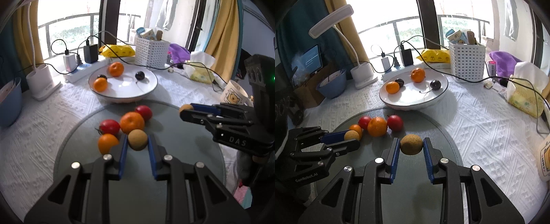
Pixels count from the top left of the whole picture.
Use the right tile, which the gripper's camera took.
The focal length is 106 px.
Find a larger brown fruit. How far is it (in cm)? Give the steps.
Location: (411, 144)
Endpoints: (411, 133), (411, 155)
Size in pixels = 155 - 133 = 22 px
Physical size ≈ 2.5 cm
Distance from the camera = focal length · physical size / size in pixels = 106 · 2.5 / 22 = 12.0 cm
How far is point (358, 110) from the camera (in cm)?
28.0
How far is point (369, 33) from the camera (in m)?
1.416
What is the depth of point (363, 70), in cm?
38.3
